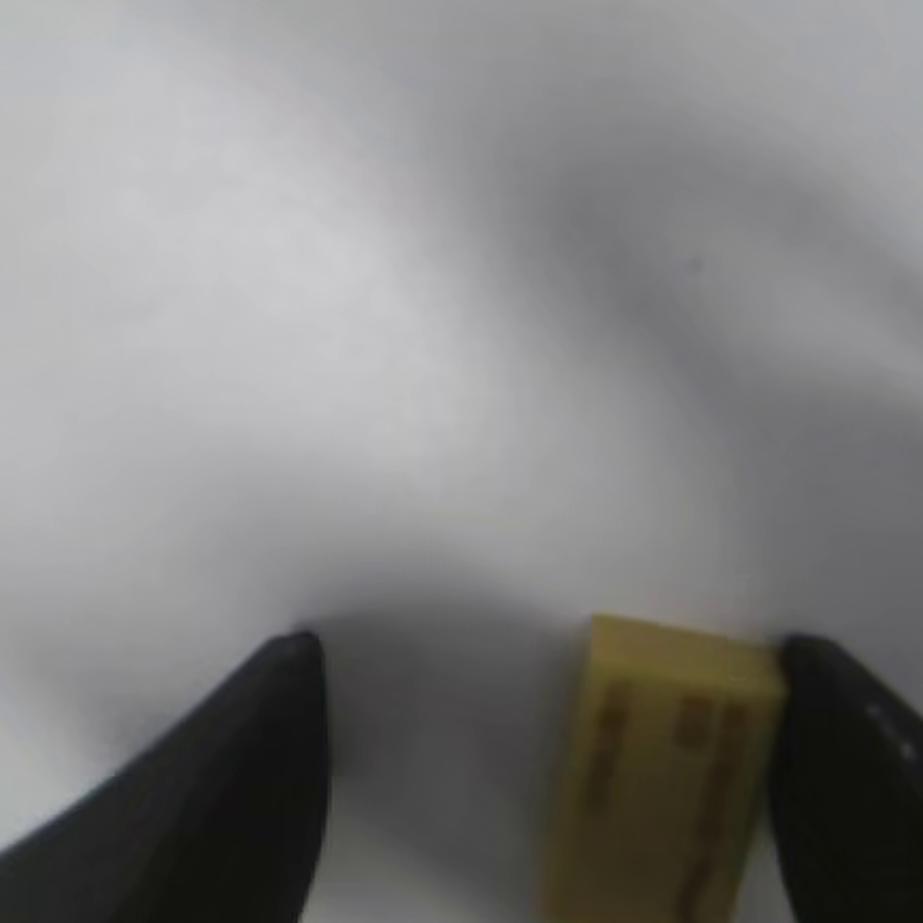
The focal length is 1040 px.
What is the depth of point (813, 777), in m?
0.104
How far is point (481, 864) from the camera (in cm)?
12.6
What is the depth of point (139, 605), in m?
0.121
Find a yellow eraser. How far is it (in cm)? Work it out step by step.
Position in the image: (666, 809)
Edges: (560, 764), (761, 808)
Span in pixels = sqrt((761 - 560)**2 + (808 - 764)**2) = 206 px
Physical span ~ 2.2 cm
Depth = focal length * physical span / span in pixels = 1040 * 2.2 / 206 = 11.1 cm
